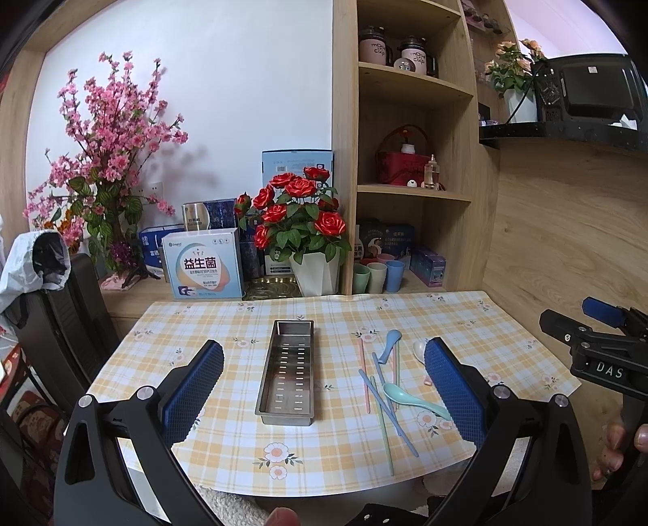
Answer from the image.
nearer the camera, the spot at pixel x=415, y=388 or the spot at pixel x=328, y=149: the spot at pixel x=415, y=388
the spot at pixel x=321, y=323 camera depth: 0.673 m
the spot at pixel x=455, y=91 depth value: 0.580 m
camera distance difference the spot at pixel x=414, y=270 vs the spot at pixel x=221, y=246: 0.274 m
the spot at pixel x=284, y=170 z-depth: 0.898 m
